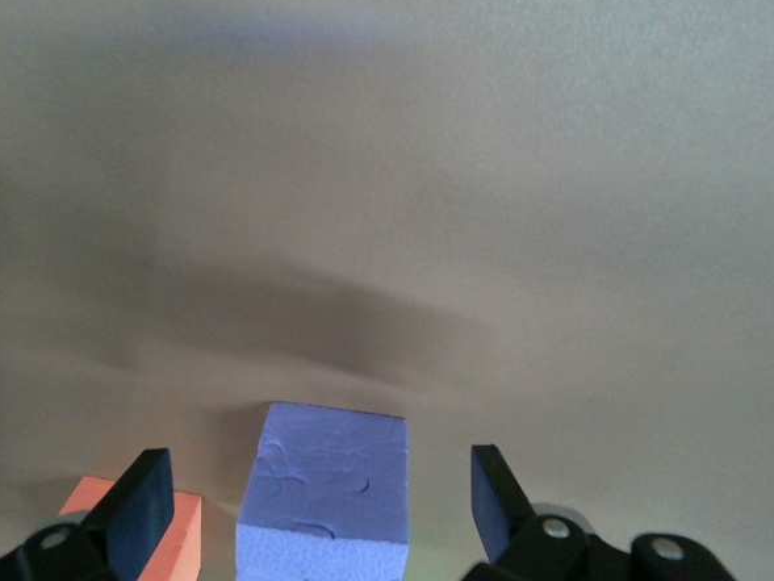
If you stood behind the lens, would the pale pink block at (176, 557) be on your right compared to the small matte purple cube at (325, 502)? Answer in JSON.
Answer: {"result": "no"}
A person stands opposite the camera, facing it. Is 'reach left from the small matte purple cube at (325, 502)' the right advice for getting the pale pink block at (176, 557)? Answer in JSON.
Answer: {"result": "no"}
